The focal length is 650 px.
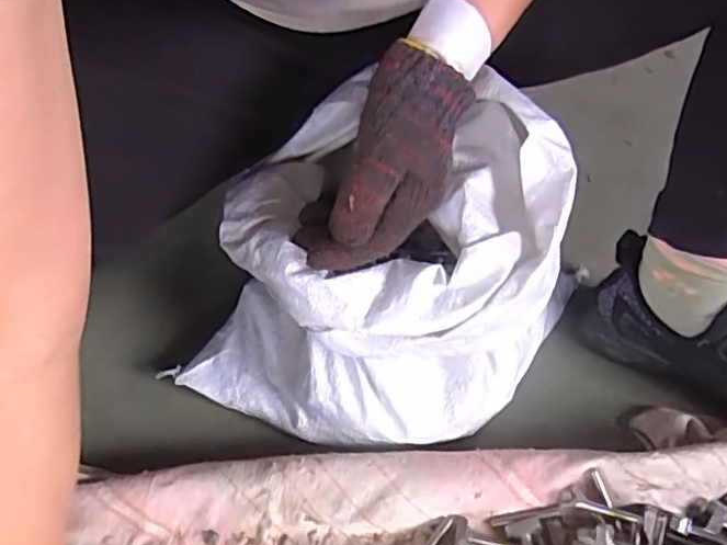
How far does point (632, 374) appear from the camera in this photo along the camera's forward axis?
0.554 metres

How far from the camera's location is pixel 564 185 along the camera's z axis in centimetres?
39.5

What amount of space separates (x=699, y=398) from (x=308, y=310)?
1.167ft

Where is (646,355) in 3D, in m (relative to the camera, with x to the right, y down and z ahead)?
(0.235, 0.069, 0.531)

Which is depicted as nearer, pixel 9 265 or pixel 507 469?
pixel 9 265

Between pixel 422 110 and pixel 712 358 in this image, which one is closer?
pixel 422 110

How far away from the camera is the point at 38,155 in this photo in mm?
242

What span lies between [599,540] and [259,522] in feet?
0.793

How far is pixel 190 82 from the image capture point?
0.418 metres

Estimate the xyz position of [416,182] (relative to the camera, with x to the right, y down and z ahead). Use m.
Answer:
(0.030, -0.052, 0.372)

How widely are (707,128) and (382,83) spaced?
21.4 centimetres

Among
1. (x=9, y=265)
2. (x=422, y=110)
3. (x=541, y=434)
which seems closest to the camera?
(x=9, y=265)

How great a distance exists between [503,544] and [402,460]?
0.301 ft

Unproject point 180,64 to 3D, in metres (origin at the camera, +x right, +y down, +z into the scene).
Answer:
(-0.114, -0.130, 0.408)

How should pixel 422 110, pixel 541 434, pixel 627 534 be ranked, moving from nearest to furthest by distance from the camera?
pixel 422 110, pixel 627 534, pixel 541 434

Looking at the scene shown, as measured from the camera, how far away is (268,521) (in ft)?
1.554

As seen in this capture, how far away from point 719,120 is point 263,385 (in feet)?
1.245

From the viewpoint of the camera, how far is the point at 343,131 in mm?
505

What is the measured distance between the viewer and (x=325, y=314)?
0.400 m

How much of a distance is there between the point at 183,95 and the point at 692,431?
0.450m

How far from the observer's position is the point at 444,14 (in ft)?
1.207

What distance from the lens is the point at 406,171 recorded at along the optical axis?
0.361m
